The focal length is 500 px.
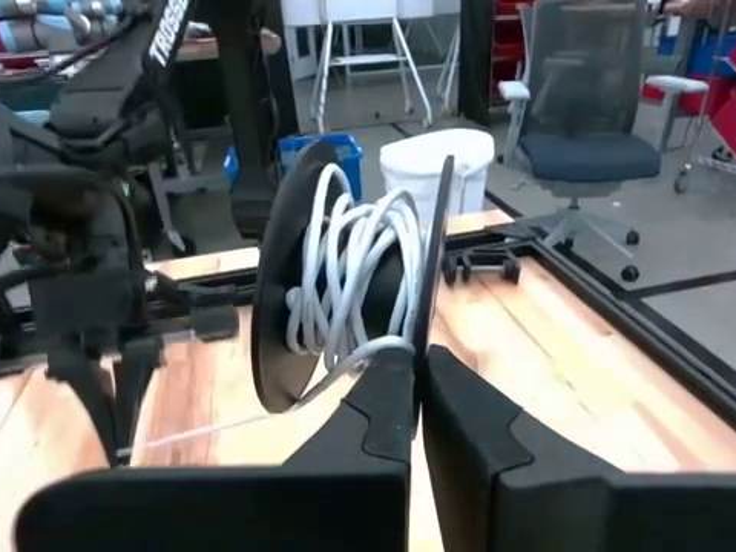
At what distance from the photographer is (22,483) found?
43.6 centimetres

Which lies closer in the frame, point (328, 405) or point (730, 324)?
point (328, 405)

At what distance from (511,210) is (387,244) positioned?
8.918ft

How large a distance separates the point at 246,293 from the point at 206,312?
315mm

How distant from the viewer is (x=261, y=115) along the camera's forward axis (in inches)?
23.46

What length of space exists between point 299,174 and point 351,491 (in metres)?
0.110

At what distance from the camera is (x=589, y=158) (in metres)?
1.948

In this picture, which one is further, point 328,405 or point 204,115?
point 204,115

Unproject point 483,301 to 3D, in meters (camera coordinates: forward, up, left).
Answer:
(0.644, -0.033, -0.150)

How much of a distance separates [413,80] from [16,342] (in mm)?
5288

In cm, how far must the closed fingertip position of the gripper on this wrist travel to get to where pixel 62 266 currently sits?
27.9

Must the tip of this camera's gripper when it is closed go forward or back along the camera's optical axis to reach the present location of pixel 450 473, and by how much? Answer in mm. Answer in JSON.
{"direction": "back", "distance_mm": 31}

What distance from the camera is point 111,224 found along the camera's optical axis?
33.2 cm

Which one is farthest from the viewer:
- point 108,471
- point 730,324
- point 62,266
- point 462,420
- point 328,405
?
point 730,324

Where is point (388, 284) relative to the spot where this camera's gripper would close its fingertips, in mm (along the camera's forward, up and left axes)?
(17, 17, 6)

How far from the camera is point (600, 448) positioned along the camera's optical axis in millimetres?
426

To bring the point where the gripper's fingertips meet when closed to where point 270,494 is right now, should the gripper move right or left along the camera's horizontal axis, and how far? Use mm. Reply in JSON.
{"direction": "left", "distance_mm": 18}

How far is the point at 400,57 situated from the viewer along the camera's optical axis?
15.779ft

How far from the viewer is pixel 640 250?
2290mm

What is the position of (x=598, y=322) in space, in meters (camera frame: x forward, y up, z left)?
(0.584, -0.055, -0.273)

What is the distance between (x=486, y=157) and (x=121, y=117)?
1.613 meters

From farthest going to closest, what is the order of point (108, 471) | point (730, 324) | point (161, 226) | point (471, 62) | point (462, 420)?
point (471, 62) → point (161, 226) → point (730, 324) → point (462, 420) → point (108, 471)

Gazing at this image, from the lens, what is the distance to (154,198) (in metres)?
2.430

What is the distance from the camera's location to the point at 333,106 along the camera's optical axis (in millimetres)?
5071

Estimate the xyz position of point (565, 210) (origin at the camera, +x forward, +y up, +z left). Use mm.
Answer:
(2273, 299, -904)

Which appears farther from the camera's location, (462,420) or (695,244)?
(695,244)

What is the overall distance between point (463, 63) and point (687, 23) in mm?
1751
